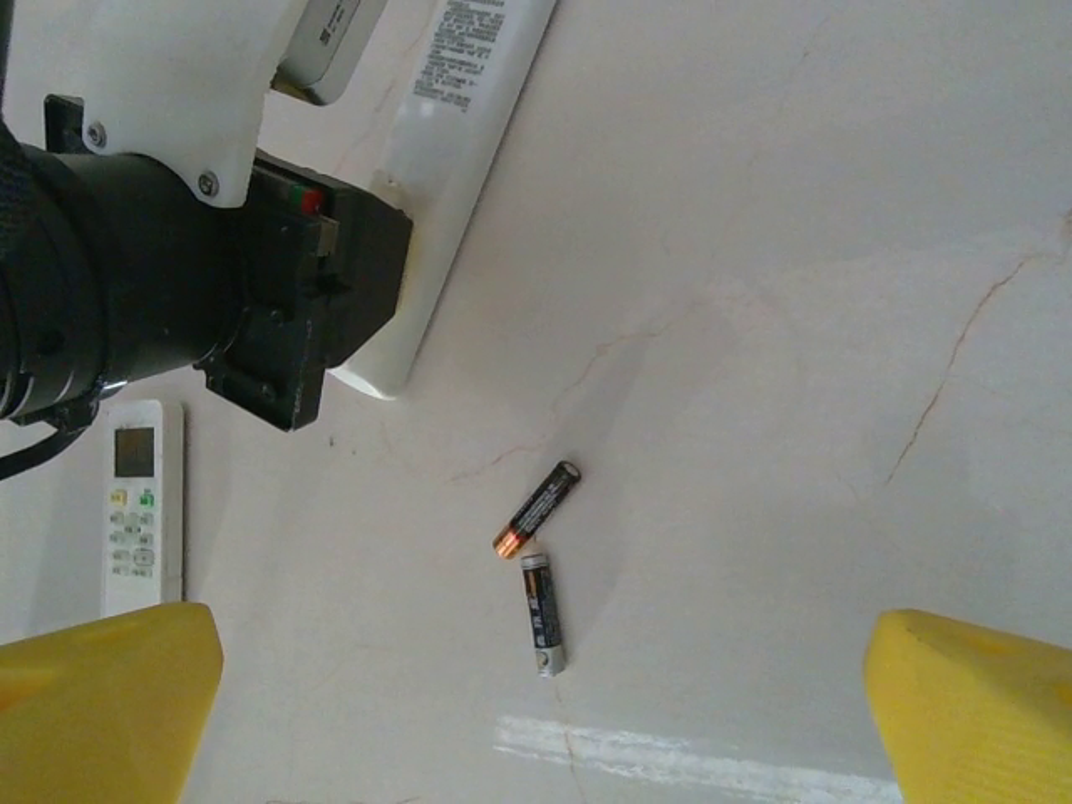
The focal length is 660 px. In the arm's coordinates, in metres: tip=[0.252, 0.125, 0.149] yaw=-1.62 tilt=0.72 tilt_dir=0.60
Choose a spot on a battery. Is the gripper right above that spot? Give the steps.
Battery: pixel (563, 476)
Going straight down, the gripper lands at: (739, 539)
Error right in the image ≈ -0.060 m
Error up in the image ≈ 0.020 m
Image right, in the arm's axes = (cos(yaw), sin(yaw)) = (cos(-1.62), sin(-1.62)) = (-0.049, -0.999)
Image up, in the arm's axes = (-sin(yaw), cos(yaw)) = (0.999, -0.049)
Move = error right * image right + error up * image up = -0.060 * (-0.049, -0.999) + 0.020 * (0.999, -0.049) = (0.023, 0.059) m
Goal = tip + move = (0.252, 0.125) + (0.023, 0.059) = (0.275, 0.184) m
Distance to move = sqrt(0.023^2 + 0.059^2) = 0.063 m
Lined up (within 0.02 m)? 0.063 >= 0.02, so no
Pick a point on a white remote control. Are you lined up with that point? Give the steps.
White remote control: pixel (143, 494)
Going straight down, the gripper lands at: (739, 539)
Error right in the image ≈ -0.302 m
Error up in the image ≈ 0.005 m
Image right, in the arm's axes = (cos(yaw), sin(yaw)) = (cos(-1.62), sin(-1.62)) = (-0.049, -0.999)
Image up, in the arm's axes = (-sin(yaw), cos(yaw)) = (0.999, -0.049)
Move = error right * image right + error up * image up = -0.302 * (-0.049, -0.999) + 0.005 * (0.999, -0.049) = (0.020, 0.301) m
Goal = tip + move = (0.252, 0.125) + (0.020, 0.301) = (0.272, 0.426) m
Distance to move = sqrt(0.020^2 + 0.301^2) = 0.302 m
Lined up (within 0.02 m)? 0.302 >= 0.02, so no
